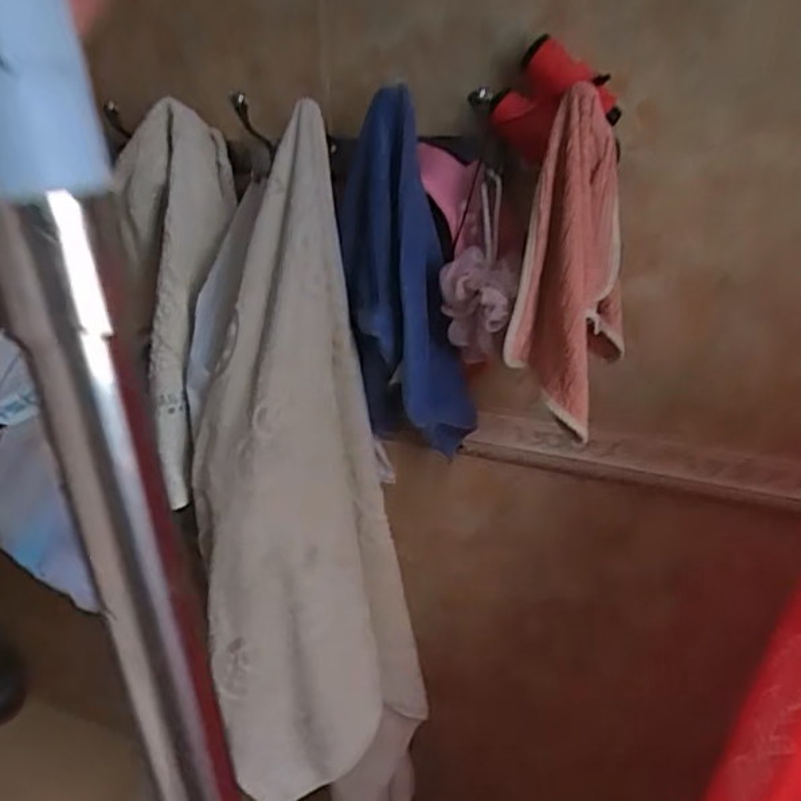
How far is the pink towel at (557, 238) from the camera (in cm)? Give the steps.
Edges: (583, 81), (585, 440)
True size ≈ 33.4 cm
Apparent size = sqrt((585 - 583)^2 + (440 - 81)^2) = 359 px
Focal length ≈ 760 px
Depth = focal length * true size / apparent size = 760 * 33.4 / 359 = 70.7 cm
